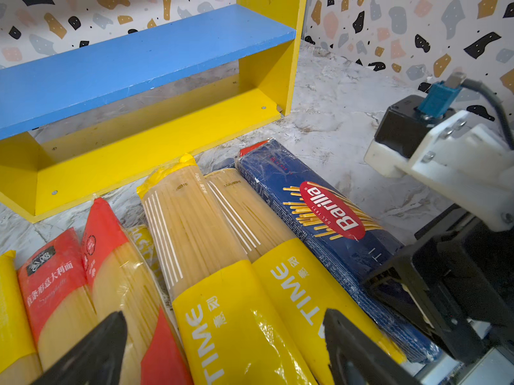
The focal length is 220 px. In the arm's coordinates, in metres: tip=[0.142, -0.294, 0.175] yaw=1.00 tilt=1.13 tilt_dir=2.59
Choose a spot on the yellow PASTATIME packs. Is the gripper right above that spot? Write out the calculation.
Yellow PASTATIME packs: at (232, 300)
Where the gripper would land: (230, 350)
Offset right in the picture ~ 0.003 m
Offset up in the picture ~ 0.033 m
Picture right, in the arm's axes = (cos(yaw), sin(yaw)) = (cos(1.00), sin(1.00)) = (0.540, 0.841)
Picture up, in the arm's axes = (-sin(yaw), cos(yaw)) = (-0.841, 0.540)
Move = offset right * picture right + offset up * picture up = 0.003 * (0.540, 0.841) + 0.033 * (-0.841, 0.540) = (-0.026, 0.020) m
Goal = tip + move = (0.142, -0.294) + (-0.026, 0.020) = (0.116, -0.274) m
Length of the move = sqrt((-0.026)**2 + 0.020**2) = 0.033 m
Lined up (within 0.02 m)? 0.033 >= 0.02, so no
